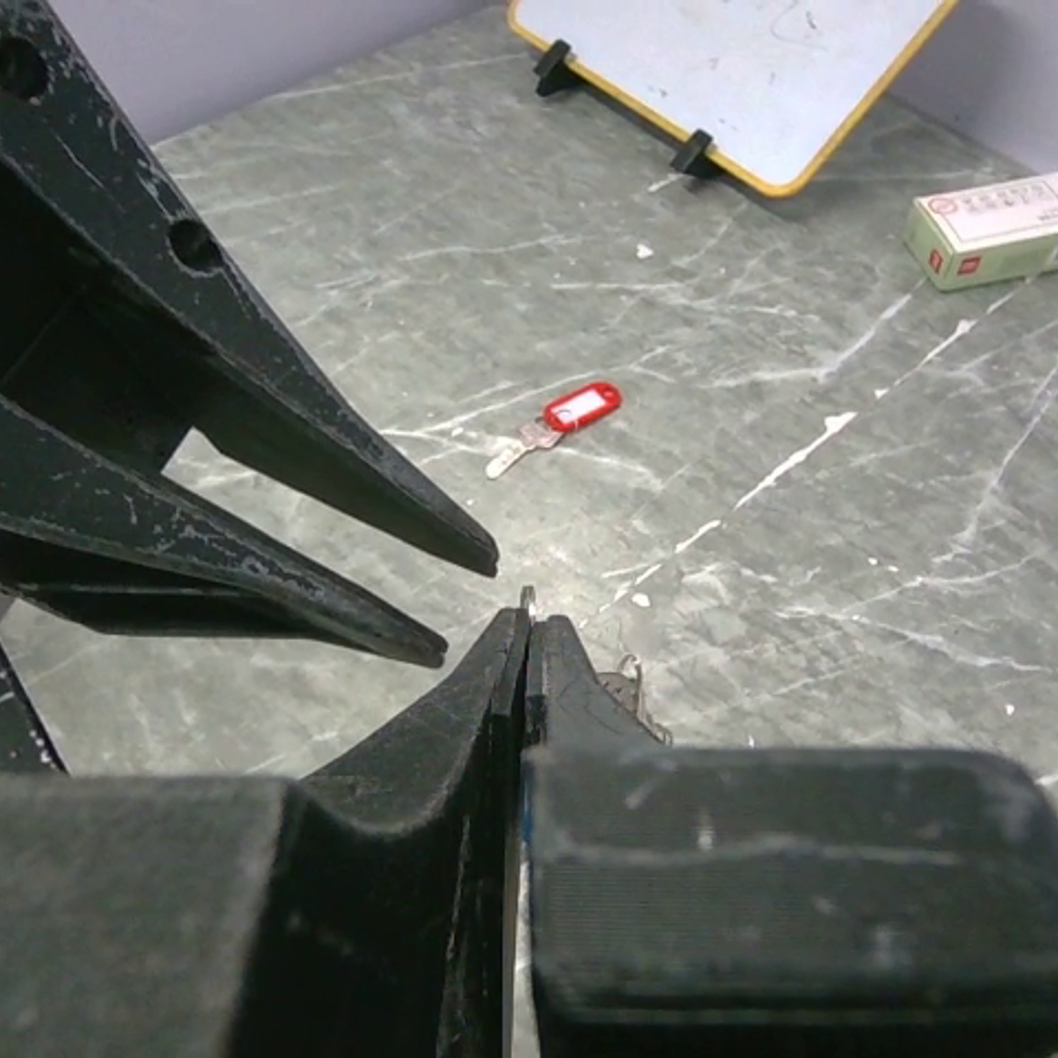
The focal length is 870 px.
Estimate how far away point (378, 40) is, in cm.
72.6
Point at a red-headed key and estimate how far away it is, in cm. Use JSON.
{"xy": [591, 402], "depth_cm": 49.4}
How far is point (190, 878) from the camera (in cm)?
3.1
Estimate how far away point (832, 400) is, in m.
0.50
